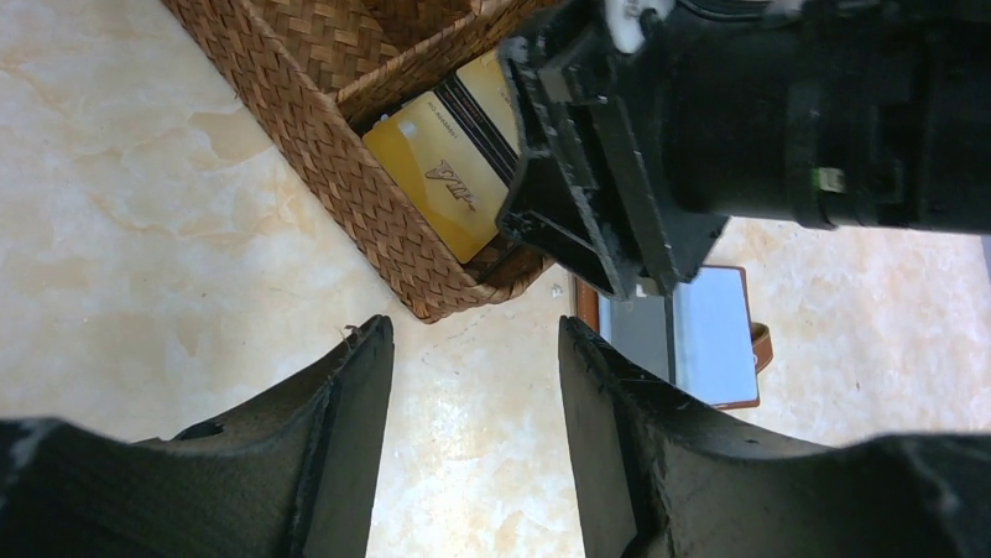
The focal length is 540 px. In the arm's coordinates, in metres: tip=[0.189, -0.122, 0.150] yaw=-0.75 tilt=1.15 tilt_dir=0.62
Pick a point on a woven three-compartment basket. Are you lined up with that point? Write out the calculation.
Woven three-compartment basket: at (329, 38)
Spot straight below the gripper: (358, 357)
Gap right in the image ≈ -0.029 m
Gap up in the image ≈ 0.172 m
Image right, in the arm's axes = (cos(yaw), sin(yaw)) = (cos(-0.75), sin(-0.75)) = (0.732, -0.682)
Image up, in the arm's axes = (-sin(yaw), cos(yaw)) = (0.682, 0.732)
Move = gap right × image right + gap up × image up = -0.029 × (0.732, -0.682) + 0.172 × (0.682, 0.732) = (0.096, 0.146) m
New position = tip + move = (0.189, -0.122) + (0.096, 0.146) = (0.285, 0.024) m
Distance to move = √(0.096² + 0.146²) = 0.175 m
Lined up (within 0.02 m)? 0.175 ≥ 0.02, so no
